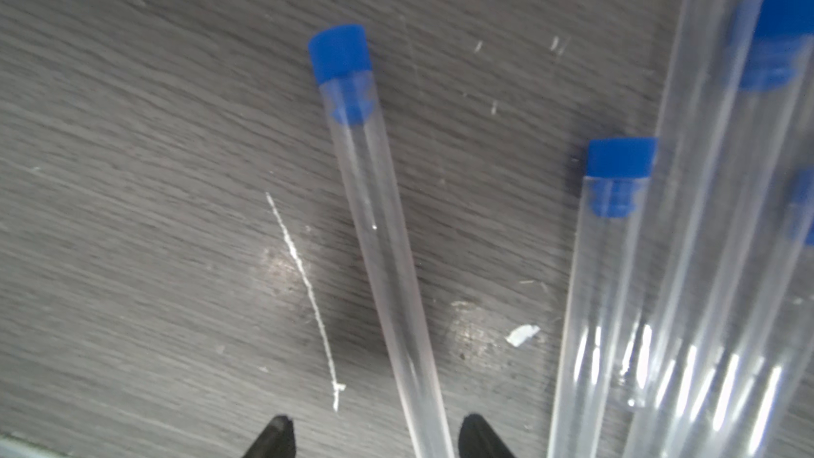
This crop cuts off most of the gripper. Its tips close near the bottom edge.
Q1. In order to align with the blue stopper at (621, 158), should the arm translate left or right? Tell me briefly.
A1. Right, I think.

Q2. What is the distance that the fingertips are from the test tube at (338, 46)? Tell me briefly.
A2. I estimate 10.0 centimeters.

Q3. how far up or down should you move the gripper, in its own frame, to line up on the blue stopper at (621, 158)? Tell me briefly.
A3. Should be 6.9 centimeters up.

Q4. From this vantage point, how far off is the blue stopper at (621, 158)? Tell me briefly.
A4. The blue stopper at (621, 158) sits about 8.8 centimeters away.

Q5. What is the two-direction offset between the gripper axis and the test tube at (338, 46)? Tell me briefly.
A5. Move 0.7 centimeters left and 9.4 centimeters up.

